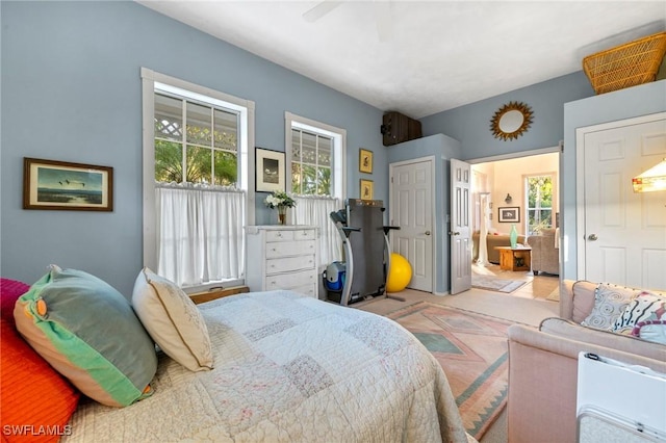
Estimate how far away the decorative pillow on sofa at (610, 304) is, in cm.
139.6
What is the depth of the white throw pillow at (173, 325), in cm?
90.9
